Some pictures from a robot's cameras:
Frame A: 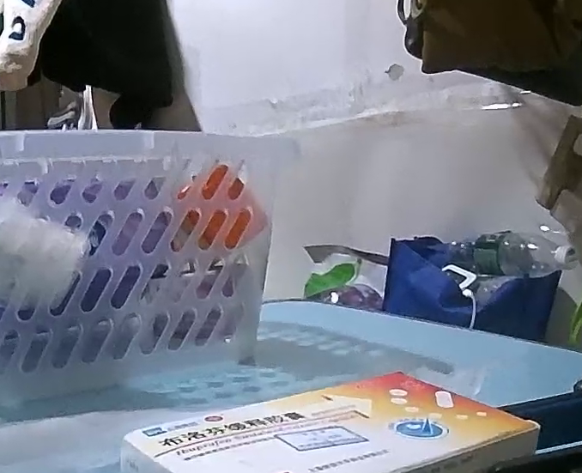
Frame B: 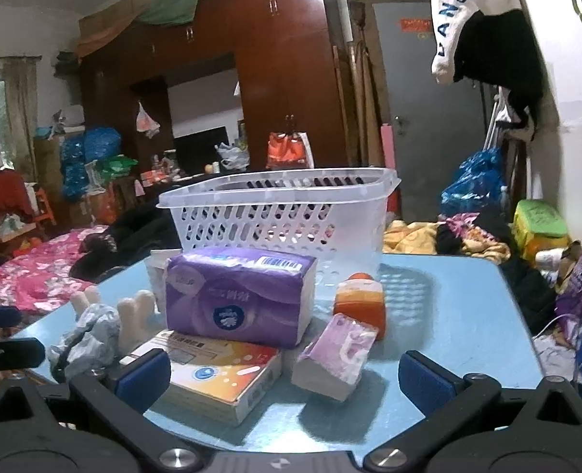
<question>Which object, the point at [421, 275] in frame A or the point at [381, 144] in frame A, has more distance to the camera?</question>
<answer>point at [381, 144] in frame A</answer>
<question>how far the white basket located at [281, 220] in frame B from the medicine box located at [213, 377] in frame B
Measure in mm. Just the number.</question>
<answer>184</answer>
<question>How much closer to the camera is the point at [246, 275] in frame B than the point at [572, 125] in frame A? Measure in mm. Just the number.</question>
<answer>526</answer>
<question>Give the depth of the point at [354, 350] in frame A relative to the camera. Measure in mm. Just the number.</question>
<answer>393</answer>
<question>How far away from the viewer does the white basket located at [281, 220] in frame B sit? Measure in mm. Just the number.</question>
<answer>374</answer>
